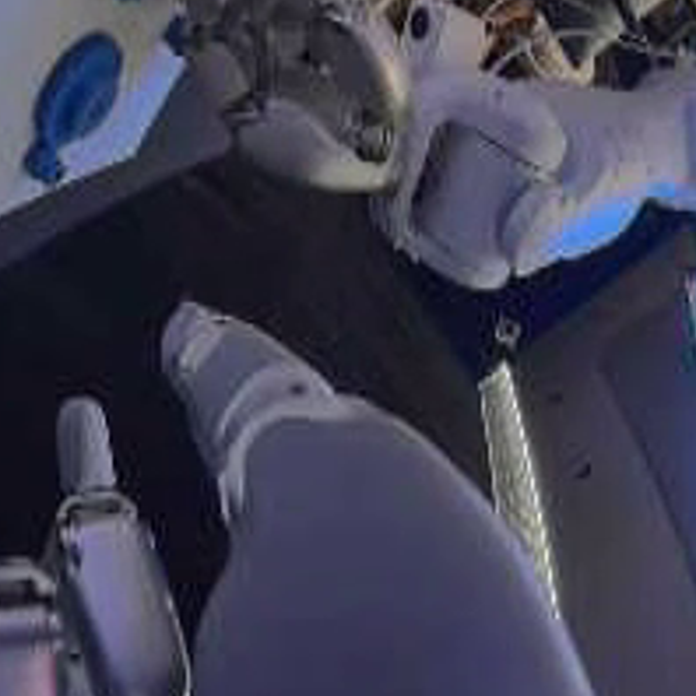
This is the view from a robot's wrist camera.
Distance from camera to pixel (82, 149): does it exceed 0.23 meters? Write 1 for yes and 0 for no.
1
Say the depth of pixel (107, 33).
0.233 meters
How far back from the lens is pixel (128, 117)?
0.344 meters
Tell me the distance between pixel (96, 22) and pixel (36, 65).
0.041 meters
How far off is pixel (96, 22) from whoever took this picture?
0.220 meters
how far is pixel (65, 103) from pixel (89, 22) in real life
0.038 meters
